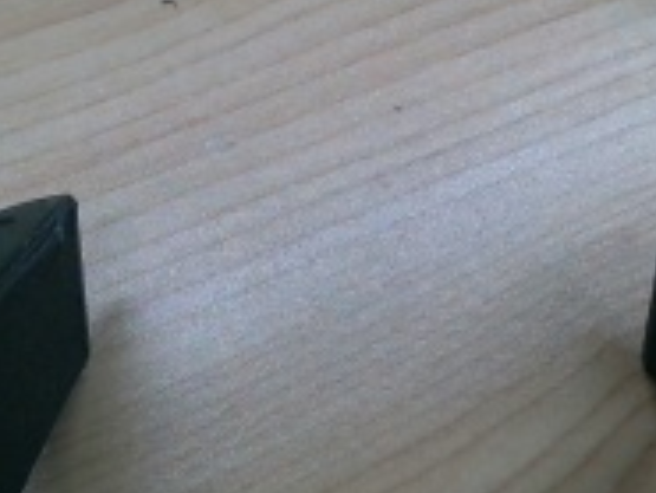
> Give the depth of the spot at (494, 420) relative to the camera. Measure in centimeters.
About 10.7 cm.
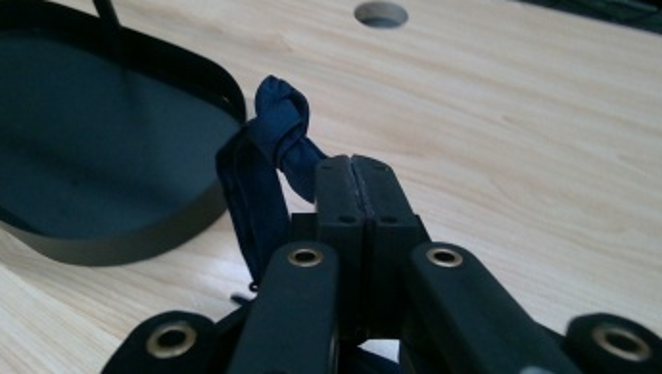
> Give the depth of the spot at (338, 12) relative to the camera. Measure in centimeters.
About 37.8 cm.
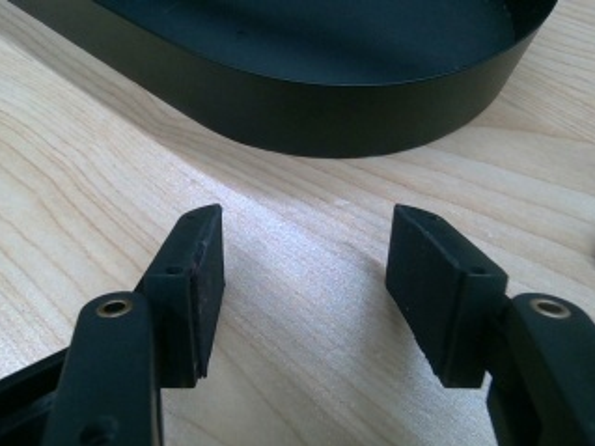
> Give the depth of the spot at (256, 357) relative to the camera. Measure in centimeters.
About 9.9 cm.
